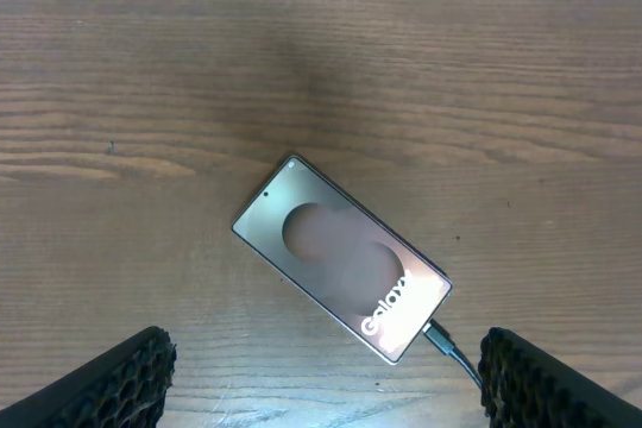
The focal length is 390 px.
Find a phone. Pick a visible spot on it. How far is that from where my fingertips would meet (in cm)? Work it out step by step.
Where the fingertips would meet: pixel (326, 351), depth ≈ 9.5 cm
Phone: pixel (318, 235), depth ≈ 29.4 cm
Ahead = object depth - fingertip depth = 29.4 - 9.5 = 19.9 cm
Right of the fingertips ≈ -0.8 cm
Down from the fingertips ≈ -1.7 cm
Straight-line distance = √(ahead² + right² + down²) = √(19.9² + (-0.8)² + (-1.7)²) = 20.0 cm
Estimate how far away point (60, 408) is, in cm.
6.1
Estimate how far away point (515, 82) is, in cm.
34.2
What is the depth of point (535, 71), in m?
0.35
